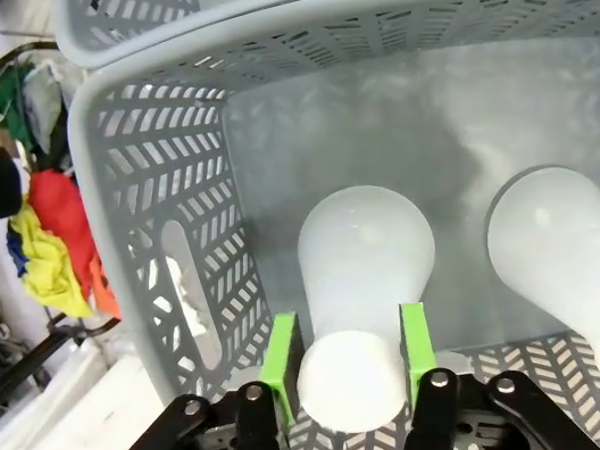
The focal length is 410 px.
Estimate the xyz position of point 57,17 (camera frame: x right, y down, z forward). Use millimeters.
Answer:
(-97, -82, 130)

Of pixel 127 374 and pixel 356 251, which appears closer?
pixel 356 251

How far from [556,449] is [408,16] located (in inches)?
5.50

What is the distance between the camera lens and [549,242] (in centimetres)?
17.5

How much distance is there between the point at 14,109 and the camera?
1.134m

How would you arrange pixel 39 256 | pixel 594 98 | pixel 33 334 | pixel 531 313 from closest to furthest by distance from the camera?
pixel 594 98 < pixel 531 313 < pixel 39 256 < pixel 33 334

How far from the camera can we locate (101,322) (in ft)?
4.533

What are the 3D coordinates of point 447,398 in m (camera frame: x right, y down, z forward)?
(0.037, 0.044, 0.095)

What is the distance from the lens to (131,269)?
0.543 ft

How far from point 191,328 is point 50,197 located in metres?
1.224

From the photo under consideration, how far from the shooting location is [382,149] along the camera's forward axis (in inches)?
9.43

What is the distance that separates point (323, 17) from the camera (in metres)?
0.118

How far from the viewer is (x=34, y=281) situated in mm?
1179

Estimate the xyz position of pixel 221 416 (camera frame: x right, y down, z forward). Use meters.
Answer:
(-0.023, 0.055, 0.109)

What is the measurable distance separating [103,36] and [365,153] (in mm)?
159

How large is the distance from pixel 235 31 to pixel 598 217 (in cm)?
18.4

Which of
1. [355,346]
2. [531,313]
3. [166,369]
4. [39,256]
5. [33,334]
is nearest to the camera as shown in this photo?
[355,346]

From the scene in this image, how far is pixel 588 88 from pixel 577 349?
173 millimetres

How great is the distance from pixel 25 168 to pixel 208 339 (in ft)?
4.462

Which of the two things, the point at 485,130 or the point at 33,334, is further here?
the point at 33,334

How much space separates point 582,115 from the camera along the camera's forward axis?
0.668 feet

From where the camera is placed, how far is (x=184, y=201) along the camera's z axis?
0.690 feet
